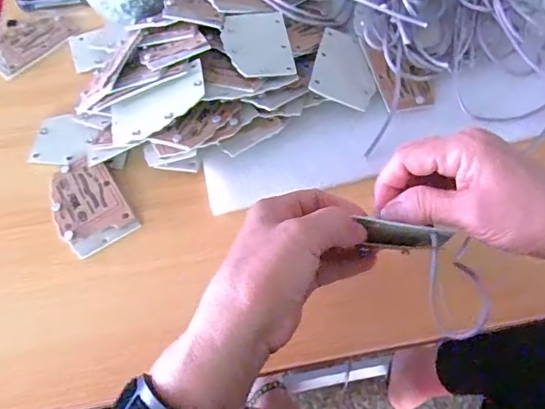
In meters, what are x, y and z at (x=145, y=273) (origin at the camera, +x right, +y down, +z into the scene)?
(-0.098, 0.053, 0.373)

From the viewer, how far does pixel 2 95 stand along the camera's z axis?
465 mm

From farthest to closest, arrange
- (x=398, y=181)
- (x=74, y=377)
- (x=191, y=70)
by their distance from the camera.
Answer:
(x=191, y=70) > (x=74, y=377) > (x=398, y=181)

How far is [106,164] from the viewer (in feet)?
1.325

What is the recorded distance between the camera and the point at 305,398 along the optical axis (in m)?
0.950

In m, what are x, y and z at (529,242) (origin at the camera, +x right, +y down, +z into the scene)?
(0.138, 0.020, 0.244)

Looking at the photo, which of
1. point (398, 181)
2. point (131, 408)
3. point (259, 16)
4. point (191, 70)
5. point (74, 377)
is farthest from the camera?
point (259, 16)

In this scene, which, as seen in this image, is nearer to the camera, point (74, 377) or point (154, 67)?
point (74, 377)

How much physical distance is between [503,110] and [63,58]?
1.370 ft

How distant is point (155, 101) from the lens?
38.2 cm

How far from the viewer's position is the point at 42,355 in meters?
0.346

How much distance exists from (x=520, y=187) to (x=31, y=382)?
34.0 cm

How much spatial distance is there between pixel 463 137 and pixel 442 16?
235 millimetres

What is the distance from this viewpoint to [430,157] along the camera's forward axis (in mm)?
268

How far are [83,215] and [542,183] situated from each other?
1.076 ft

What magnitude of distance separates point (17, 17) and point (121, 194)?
26.9cm

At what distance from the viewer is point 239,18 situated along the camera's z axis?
42.4 centimetres

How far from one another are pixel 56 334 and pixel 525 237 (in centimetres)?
32.0

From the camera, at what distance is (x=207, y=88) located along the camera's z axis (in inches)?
14.67

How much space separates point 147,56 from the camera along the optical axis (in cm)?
39.9

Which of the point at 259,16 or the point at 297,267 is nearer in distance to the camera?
the point at 297,267

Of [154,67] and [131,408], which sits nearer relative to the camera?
[131,408]

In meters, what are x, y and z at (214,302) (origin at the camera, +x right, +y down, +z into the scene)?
(-0.030, 0.050, 0.244)
